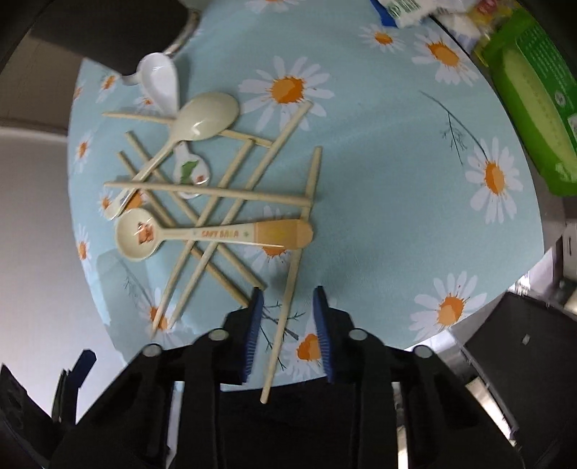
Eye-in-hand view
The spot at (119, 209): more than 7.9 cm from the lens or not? Yes
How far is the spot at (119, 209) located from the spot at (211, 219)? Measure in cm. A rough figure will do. Around 11 cm
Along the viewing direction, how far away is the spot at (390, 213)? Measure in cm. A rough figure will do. Around 12 cm
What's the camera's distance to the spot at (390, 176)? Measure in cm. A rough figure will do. Around 12 cm
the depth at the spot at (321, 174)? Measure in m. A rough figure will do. Around 0.13 m
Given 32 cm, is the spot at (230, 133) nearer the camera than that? Yes
